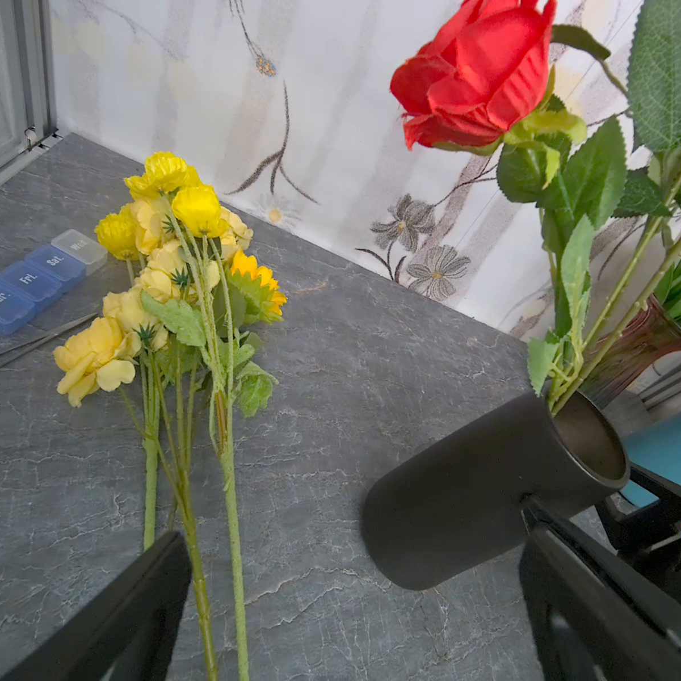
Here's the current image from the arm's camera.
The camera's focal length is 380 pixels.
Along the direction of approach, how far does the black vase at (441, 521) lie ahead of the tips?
12.6 cm from the fingertips.

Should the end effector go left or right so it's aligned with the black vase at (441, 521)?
Hmm, right.

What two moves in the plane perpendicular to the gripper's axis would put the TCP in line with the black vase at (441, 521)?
Move the gripper 6.6 cm right and 14.6 cm down.

